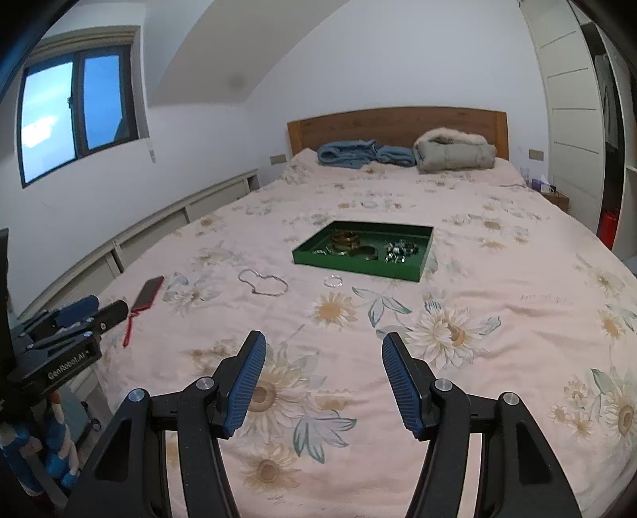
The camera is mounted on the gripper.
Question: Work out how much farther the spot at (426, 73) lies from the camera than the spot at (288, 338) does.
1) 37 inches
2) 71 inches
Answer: 1)

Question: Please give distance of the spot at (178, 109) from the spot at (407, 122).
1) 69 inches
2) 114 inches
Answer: 1)

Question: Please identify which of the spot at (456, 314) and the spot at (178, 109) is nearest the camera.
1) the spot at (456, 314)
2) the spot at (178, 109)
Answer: 1)

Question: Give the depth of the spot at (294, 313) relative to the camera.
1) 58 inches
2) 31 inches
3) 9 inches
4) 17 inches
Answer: 4)

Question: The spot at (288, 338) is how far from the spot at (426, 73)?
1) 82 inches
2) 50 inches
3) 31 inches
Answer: 1)

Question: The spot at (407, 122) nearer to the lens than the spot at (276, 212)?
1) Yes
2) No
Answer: 2)

